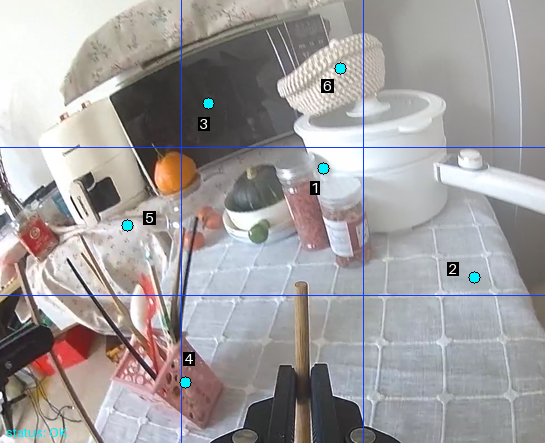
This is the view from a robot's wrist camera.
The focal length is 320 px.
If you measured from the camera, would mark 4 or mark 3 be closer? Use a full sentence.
Of mark 4 and mark 3, the shallower in depth is mark 4.
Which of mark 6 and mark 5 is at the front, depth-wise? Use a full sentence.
Looking at mark 6 and mark 5, the camera sits closer to mark 6.
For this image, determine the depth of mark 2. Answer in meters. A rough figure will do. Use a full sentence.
Seen from the camera, mark 2 lies at a depth of 0.35 meters.
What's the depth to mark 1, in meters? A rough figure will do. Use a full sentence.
Along the camera's viewing axis, mark 1 is 0.45 meters out.
